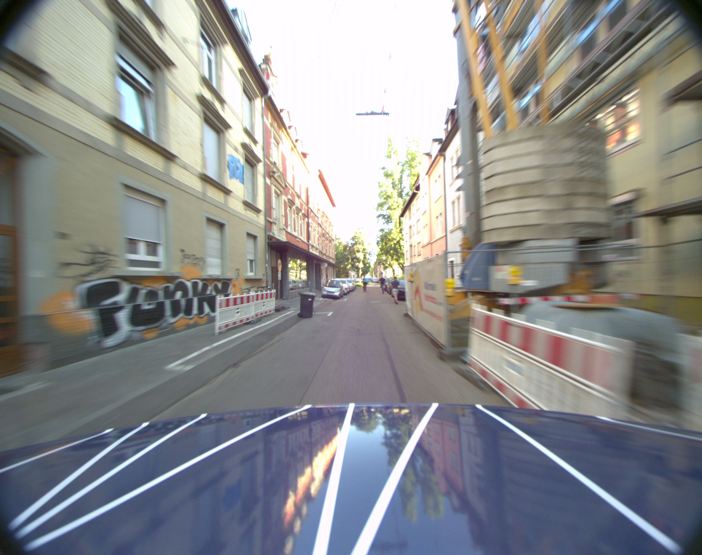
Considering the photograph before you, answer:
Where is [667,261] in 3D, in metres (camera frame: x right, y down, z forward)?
(5.49, -0.33, 4.30)

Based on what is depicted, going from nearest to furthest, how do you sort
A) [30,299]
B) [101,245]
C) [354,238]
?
1. [30,299]
2. [101,245]
3. [354,238]

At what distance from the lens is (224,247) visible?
386 inches

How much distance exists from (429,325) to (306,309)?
18.9ft

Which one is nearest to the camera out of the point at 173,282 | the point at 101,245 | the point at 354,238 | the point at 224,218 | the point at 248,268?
the point at 101,245

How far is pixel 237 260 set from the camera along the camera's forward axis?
35.1ft

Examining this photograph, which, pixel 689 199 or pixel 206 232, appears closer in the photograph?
pixel 689 199

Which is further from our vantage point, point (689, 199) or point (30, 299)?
point (689, 199)

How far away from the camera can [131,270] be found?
20.0 feet

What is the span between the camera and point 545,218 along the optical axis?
4733mm

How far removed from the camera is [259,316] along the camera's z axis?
31.0ft

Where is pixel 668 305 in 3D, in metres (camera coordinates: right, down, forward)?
(5.45, 0.44, 4.26)

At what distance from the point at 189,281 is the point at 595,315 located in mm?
9721

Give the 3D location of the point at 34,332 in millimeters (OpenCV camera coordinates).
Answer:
(-5247, 861, 4074)

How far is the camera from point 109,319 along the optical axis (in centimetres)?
523

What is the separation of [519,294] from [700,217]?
2753 millimetres

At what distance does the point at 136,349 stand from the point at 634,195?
12272 millimetres

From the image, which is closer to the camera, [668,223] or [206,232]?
[668,223]

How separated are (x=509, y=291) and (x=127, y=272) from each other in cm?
849

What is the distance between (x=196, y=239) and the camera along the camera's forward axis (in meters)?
8.18

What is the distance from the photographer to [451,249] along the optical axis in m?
18.8

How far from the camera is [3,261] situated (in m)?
4.14

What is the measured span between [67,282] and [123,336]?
5.03ft
